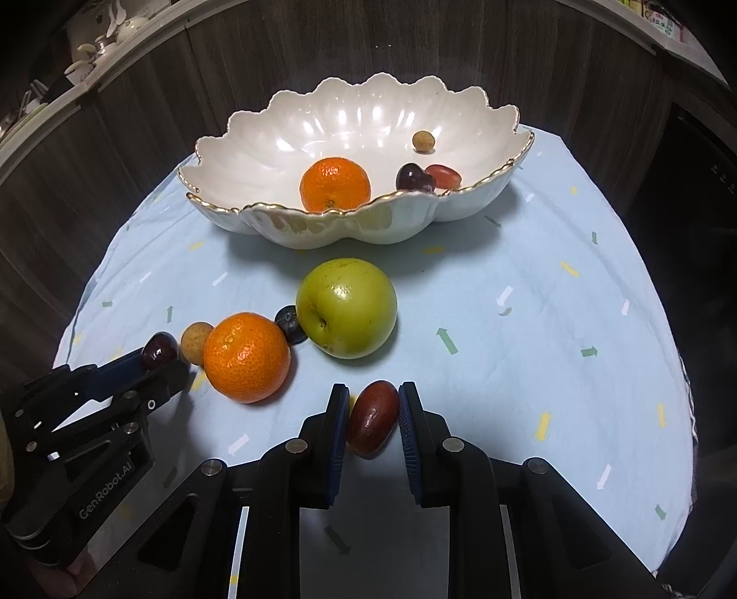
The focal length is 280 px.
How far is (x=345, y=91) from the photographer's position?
0.26 meters

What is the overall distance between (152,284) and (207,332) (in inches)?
4.56

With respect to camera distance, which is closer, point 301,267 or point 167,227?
point 301,267

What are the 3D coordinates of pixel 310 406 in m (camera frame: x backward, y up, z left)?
(-0.134, -0.044, 0.031)

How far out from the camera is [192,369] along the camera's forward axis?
0.15 metres

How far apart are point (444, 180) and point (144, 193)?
2.973 ft

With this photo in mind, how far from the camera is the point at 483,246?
0.18m

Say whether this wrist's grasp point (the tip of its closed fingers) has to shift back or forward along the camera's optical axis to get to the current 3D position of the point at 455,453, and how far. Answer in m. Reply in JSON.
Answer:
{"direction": "back", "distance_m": 0.060}

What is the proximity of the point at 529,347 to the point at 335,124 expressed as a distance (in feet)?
0.99

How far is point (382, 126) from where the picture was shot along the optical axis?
0.27 meters

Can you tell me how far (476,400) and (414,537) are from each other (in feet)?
0.23

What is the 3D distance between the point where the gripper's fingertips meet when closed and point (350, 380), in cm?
1.7

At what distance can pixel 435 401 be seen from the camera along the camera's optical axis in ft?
0.42

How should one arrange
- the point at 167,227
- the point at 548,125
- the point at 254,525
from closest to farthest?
the point at 254,525 → the point at 167,227 → the point at 548,125

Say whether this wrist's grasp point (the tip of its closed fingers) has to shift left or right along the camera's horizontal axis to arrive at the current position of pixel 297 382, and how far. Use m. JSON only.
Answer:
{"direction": "left", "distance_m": 0.040}

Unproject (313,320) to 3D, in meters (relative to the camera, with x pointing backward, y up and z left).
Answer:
(-0.129, -0.001, 0.027)

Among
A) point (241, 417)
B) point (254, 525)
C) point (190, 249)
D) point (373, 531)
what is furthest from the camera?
point (190, 249)

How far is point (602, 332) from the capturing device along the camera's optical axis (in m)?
0.13

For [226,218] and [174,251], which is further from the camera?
[174,251]

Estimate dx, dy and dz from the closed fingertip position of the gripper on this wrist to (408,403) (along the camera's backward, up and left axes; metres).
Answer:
(0.030, 0.005, -0.012)

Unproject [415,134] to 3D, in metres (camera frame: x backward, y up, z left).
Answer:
(-0.235, 0.179, -0.042)

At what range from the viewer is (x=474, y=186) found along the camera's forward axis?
12.4cm

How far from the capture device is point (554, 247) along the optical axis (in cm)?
17.3

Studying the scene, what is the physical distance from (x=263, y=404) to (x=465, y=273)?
139 millimetres

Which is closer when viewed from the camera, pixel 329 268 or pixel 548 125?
pixel 329 268

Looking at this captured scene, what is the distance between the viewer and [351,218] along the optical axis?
126 mm
